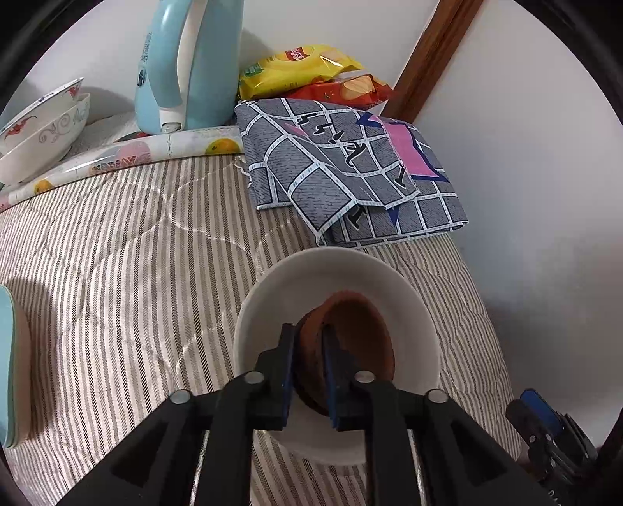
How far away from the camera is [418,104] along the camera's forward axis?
15.50 inches

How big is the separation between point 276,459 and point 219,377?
0.069 m

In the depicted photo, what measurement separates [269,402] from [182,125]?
0.944 ft

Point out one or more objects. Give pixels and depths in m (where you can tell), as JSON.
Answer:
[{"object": "white bowl", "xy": [273, 288], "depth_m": 0.131}, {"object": "folded cloth", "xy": [351, 175]}, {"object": "brown bowl", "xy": [362, 335], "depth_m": 0.137}]

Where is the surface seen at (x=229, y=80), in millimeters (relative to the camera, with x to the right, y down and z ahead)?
(-97, -235, 215)

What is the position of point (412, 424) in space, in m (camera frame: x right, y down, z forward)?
(0.034, 0.050, 0.061)

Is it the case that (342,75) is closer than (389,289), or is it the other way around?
(389,289)

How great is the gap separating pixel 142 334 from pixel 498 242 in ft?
1.632

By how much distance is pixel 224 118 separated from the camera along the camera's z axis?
0.252 metres

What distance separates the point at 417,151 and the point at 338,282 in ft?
0.793

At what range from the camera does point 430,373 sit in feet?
0.410

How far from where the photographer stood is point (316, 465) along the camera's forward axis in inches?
4.95

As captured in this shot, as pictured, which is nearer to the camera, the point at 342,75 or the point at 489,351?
the point at 489,351

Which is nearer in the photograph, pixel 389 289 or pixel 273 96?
pixel 389 289

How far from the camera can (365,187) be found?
0.713ft

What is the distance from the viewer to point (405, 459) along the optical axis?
0.136 ft

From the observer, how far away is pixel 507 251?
30.5cm

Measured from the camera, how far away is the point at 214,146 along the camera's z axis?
220 millimetres
